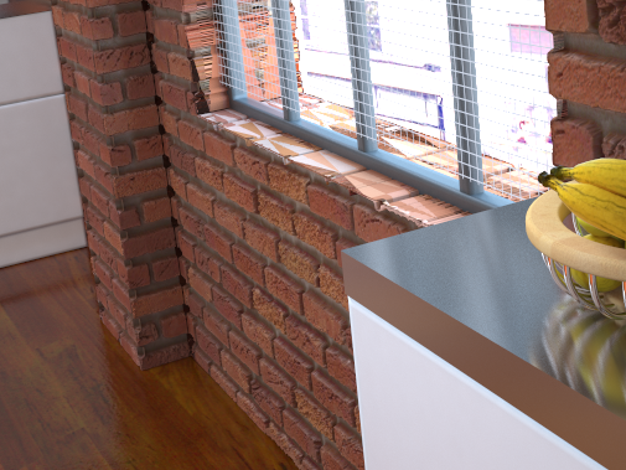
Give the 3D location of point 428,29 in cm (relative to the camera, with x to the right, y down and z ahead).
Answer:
(73, -130, 684)

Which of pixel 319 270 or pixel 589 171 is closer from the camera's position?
pixel 589 171

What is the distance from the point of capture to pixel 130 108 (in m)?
2.62

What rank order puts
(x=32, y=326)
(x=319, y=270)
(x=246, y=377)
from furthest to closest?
1. (x=32, y=326)
2. (x=246, y=377)
3. (x=319, y=270)

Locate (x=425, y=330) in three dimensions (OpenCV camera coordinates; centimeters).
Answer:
(9, 8, 94)

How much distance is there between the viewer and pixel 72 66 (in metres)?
2.82

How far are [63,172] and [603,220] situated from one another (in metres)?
2.99

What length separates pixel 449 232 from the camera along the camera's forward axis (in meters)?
1.07

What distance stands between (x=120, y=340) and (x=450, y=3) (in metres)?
1.74

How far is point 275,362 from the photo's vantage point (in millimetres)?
2341

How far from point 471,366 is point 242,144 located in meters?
1.39

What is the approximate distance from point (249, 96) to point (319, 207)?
60cm

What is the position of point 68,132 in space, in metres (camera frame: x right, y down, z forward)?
(-0.81, -0.34, 3.57)

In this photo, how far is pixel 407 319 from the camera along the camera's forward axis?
966mm

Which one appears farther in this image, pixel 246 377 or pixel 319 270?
pixel 246 377

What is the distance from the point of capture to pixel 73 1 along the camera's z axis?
2.61 m

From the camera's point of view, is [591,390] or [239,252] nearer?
[591,390]

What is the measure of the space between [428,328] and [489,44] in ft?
18.8

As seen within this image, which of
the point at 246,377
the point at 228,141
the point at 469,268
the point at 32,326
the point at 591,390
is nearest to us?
the point at 591,390

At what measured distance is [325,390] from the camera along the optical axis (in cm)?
210

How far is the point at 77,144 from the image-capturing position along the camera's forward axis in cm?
295

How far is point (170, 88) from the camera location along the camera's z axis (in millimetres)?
2517

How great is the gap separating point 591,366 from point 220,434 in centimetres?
177
